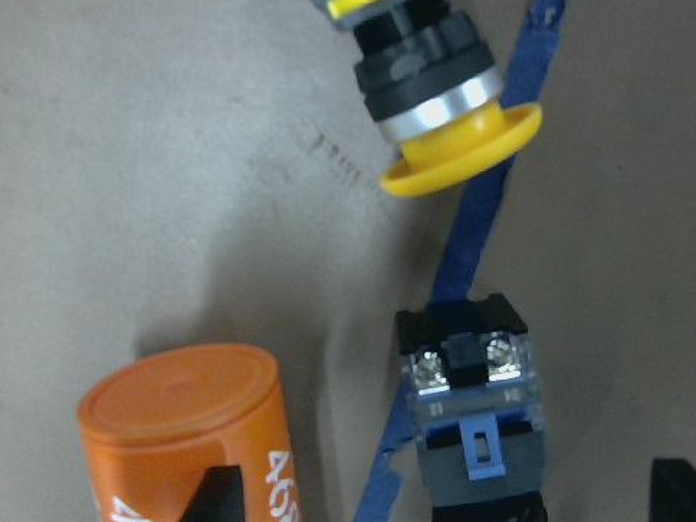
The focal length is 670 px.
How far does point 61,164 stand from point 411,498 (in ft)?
0.44

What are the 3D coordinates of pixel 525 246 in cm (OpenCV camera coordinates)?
(4.7, -0.4, 17.5)

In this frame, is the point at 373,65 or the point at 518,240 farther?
the point at 518,240

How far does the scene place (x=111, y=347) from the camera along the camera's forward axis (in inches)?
7.31

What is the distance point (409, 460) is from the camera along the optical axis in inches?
7.68

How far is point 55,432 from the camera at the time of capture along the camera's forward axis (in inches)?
7.62

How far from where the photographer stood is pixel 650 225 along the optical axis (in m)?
0.17

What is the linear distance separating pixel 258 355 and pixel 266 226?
0.109ft

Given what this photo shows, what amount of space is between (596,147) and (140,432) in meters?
0.13

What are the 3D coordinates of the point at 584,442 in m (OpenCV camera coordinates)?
(0.069, 0.053, 0.192)

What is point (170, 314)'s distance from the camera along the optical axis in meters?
0.18

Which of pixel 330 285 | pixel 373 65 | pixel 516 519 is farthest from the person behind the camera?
pixel 330 285

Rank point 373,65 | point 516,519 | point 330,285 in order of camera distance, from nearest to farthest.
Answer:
point 373,65
point 516,519
point 330,285

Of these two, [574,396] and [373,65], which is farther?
[574,396]

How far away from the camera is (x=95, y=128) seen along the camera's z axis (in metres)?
0.17

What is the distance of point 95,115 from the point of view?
0.17 meters

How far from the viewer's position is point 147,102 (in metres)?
0.17

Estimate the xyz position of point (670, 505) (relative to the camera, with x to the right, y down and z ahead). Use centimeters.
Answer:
(6.6, 5.0, 13.3)

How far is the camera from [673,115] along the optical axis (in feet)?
0.54

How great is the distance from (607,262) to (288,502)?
10.3cm

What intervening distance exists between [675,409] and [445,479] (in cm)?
7.8

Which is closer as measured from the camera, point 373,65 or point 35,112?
point 373,65
